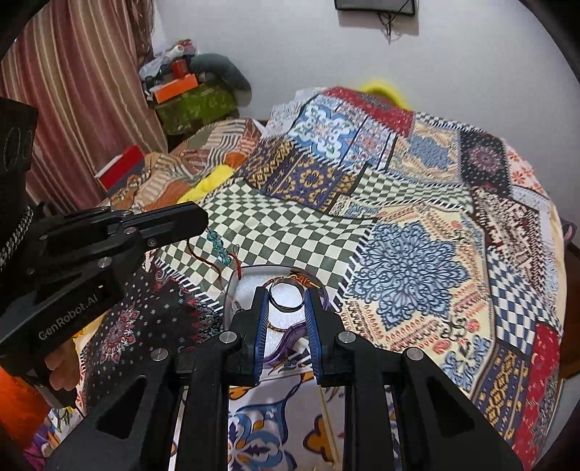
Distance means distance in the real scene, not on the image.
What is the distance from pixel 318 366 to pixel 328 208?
27.9 cm

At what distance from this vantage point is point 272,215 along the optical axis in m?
0.303

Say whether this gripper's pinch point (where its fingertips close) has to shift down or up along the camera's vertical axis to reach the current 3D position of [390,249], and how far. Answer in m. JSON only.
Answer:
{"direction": "up", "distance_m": 0.025}

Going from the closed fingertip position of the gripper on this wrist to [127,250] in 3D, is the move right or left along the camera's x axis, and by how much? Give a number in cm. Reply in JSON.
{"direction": "left", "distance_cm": 7.0}

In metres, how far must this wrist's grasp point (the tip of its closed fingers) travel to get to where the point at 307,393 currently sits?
0.087

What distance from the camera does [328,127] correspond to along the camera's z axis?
1.360ft

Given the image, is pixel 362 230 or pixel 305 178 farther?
pixel 305 178

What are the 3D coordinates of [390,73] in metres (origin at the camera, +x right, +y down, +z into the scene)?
(0.560, -0.858, 0.821)

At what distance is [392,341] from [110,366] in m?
0.327

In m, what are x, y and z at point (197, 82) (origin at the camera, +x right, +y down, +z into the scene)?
(-0.530, -0.984, 1.075)

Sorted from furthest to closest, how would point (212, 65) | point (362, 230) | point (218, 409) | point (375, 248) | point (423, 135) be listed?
point (212, 65)
point (423, 135)
point (362, 230)
point (375, 248)
point (218, 409)

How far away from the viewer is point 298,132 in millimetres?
397

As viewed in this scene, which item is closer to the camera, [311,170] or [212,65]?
[311,170]

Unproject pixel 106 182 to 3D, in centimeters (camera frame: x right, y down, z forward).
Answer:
(-86.9, -28.1, 83.1)

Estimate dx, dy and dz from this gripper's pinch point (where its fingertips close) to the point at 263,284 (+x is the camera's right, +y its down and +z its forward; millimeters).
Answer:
(-20, 8, 85)

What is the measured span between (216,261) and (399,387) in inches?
9.50

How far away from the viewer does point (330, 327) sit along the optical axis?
86 millimetres

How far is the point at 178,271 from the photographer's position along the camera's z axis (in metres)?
0.278

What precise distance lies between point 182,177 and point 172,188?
93 millimetres

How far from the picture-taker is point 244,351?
0.074 m

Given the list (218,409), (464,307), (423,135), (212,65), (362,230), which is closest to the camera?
(218,409)

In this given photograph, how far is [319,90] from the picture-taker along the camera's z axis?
0.490 meters

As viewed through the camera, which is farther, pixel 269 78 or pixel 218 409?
pixel 269 78

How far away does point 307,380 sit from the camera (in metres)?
0.158

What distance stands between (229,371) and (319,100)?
53.7 centimetres

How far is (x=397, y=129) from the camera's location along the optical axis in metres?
0.451

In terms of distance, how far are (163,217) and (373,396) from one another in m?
0.123
